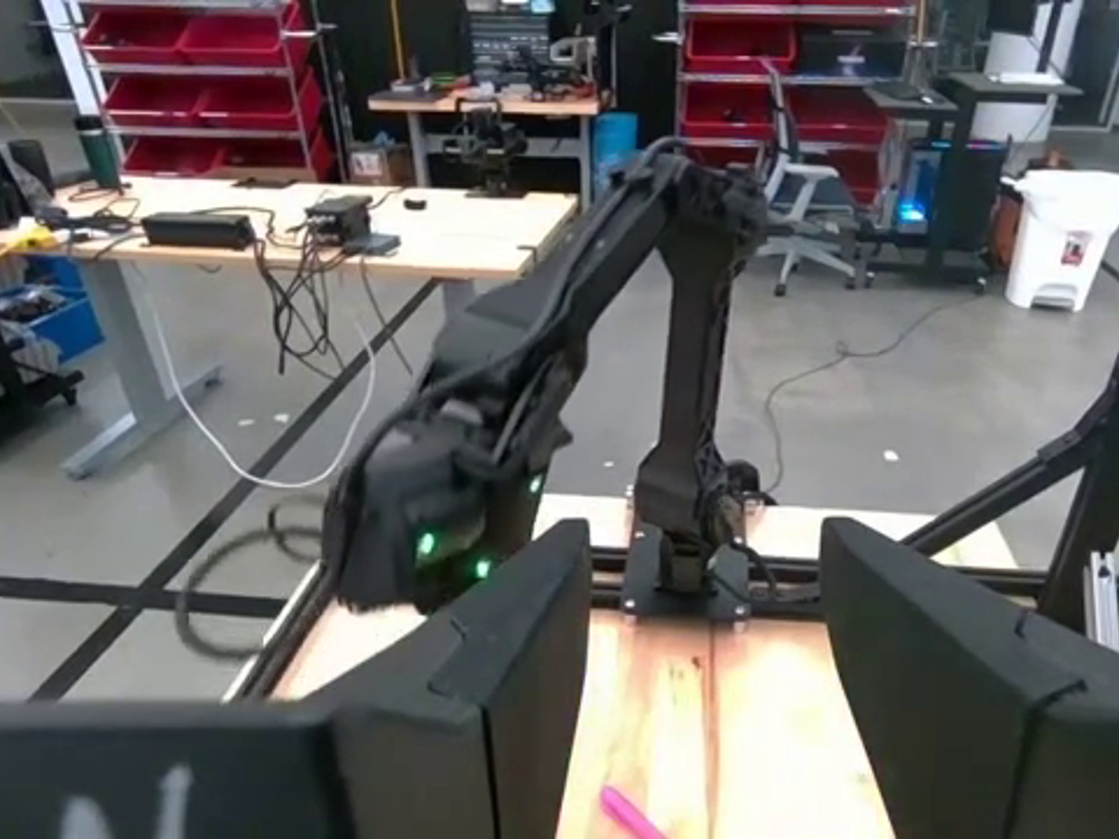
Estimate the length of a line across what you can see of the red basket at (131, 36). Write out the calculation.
Real size ≈ 52.9 cm
Opposite edges: (82, 37), (180, 37)
Size in pixels = 180 - 82 = 98 px
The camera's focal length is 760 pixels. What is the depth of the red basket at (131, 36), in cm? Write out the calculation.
Depth = focal length * real size / size in pixels = 760 * 52.9 / 98 = 410.2 cm
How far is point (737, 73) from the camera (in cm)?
409.2
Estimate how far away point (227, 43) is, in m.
3.873
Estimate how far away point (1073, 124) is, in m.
4.823
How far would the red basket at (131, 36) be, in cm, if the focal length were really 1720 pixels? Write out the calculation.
Depth = focal length * real size / size in pixels = 1720 * 52.9 / 98 = 928.4 cm
